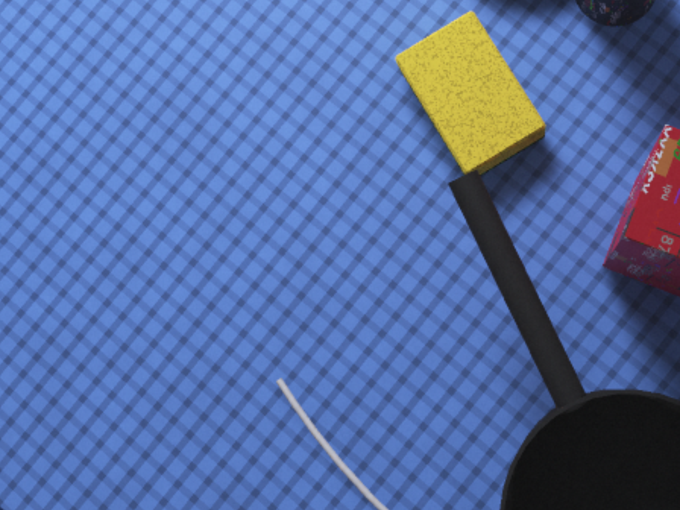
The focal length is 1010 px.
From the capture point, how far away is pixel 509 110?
0.754 metres

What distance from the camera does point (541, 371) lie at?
0.674 meters

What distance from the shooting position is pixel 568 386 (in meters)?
0.667

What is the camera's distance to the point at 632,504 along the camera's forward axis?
2.425ft

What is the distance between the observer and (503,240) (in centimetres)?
66.6

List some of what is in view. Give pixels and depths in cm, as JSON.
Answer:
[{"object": "pot", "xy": [618, 494], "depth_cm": 74.2}, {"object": "sponge", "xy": [471, 96], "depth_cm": 76.1}]

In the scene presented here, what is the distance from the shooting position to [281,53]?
0.831m

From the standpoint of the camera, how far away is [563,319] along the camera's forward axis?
0.766 meters

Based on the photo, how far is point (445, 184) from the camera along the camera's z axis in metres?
0.794
